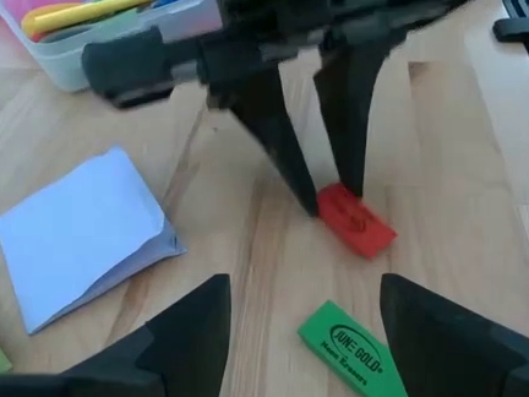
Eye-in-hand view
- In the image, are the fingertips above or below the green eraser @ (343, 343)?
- Above.
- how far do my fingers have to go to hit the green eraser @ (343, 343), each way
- Right: 0.018 metres / down: 0.043 metres / forward: 0.035 metres.
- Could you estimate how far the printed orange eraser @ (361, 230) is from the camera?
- 0.190 metres.
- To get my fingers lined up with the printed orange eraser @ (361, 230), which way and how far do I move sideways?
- Right: 0.033 metres.
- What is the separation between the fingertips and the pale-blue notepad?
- 0.126 metres.
